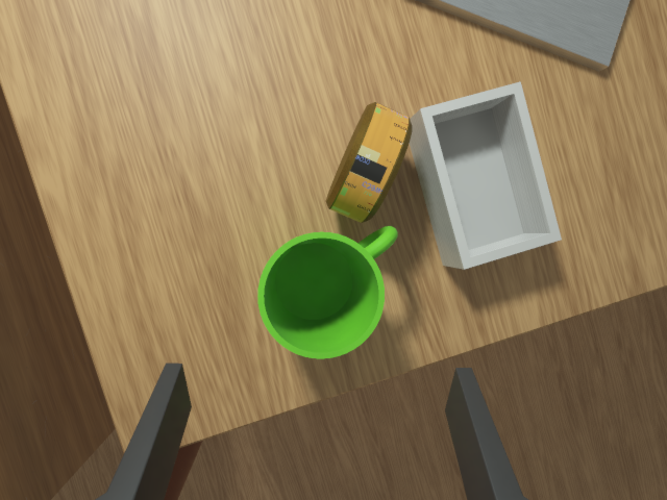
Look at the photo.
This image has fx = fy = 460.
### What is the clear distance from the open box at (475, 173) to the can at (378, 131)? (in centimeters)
1.1

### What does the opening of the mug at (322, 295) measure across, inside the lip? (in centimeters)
7.3

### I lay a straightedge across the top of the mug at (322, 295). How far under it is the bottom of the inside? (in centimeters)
9.2

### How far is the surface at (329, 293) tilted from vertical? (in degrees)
90

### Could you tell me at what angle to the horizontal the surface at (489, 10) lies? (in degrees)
0

